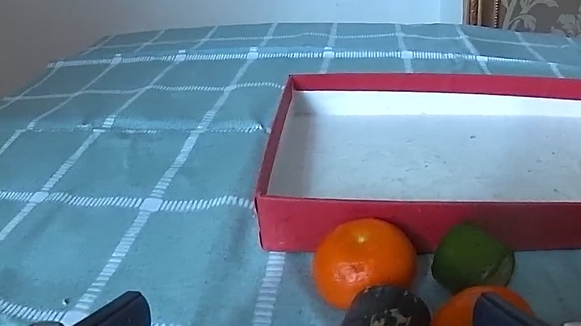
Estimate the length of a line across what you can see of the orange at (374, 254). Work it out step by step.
True span: about 4.4 cm
Edge pixels: (313, 277), (410, 242)
Span in the image = sqrt((410 - 313)^2 + (277 - 242)^2) = 103 px
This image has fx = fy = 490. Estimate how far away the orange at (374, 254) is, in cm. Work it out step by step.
Depth = focal length * true span / span in the image = 490 * 4.4 / 103 = 20.9 cm
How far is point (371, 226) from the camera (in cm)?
21.0
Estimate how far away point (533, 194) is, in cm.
28.4
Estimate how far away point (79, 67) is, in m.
0.57
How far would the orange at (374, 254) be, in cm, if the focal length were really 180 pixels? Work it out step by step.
Depth = focal length * true span / span in the image = 180 * 4.4 / 103 = 7.7 cm
